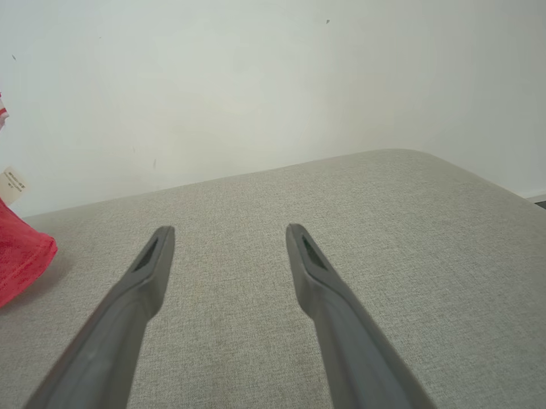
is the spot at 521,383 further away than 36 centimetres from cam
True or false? false
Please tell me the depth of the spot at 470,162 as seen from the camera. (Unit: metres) ~0.707 metres
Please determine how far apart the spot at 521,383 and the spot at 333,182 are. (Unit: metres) ~0.263 metres
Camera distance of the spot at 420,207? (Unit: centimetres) ~31.8 centimetres
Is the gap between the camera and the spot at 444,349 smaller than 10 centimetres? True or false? false
